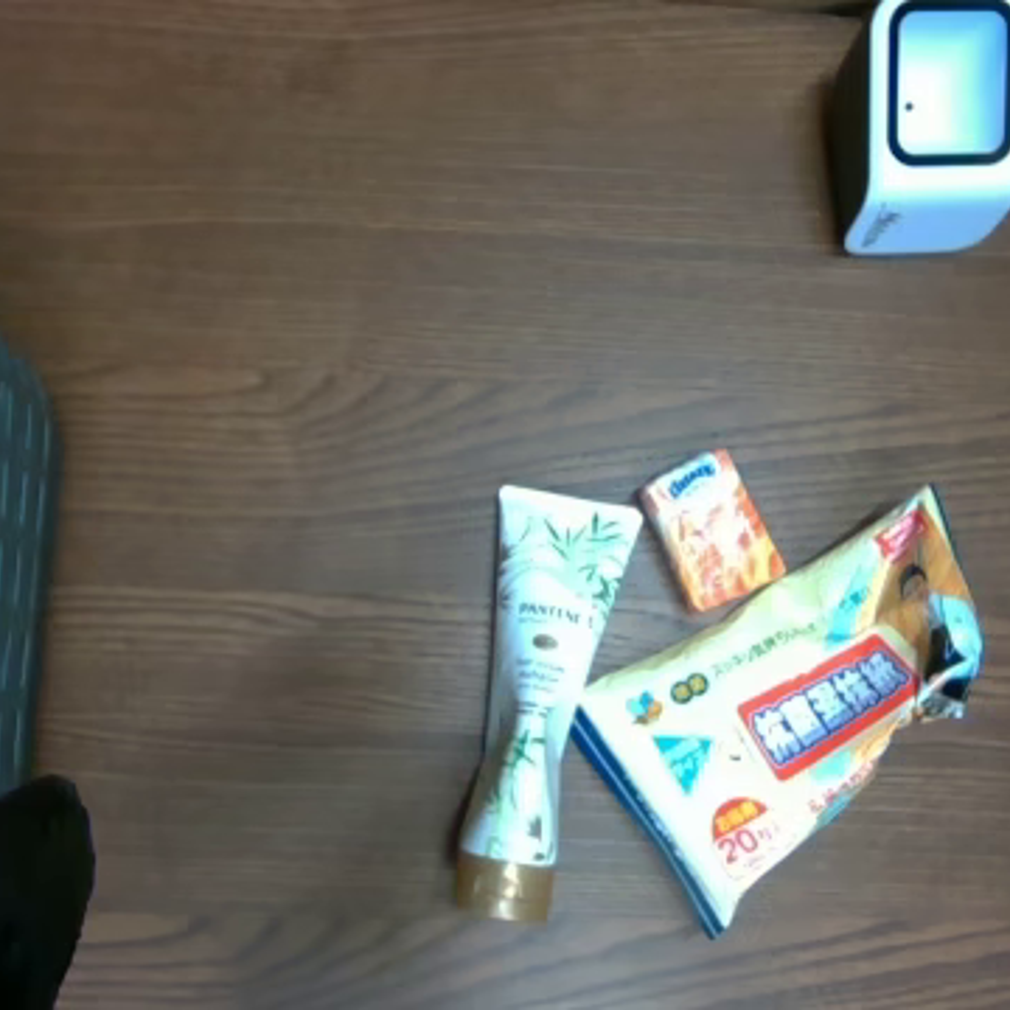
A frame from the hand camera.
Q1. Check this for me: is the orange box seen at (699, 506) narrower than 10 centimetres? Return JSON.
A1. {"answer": true}

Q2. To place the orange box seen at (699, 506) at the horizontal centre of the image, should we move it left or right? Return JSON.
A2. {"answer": "left"}

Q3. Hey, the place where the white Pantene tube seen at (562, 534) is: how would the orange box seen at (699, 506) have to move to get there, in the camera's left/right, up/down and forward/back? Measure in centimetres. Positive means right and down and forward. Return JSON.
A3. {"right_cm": -7.3, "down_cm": 1.5, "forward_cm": -0.3}

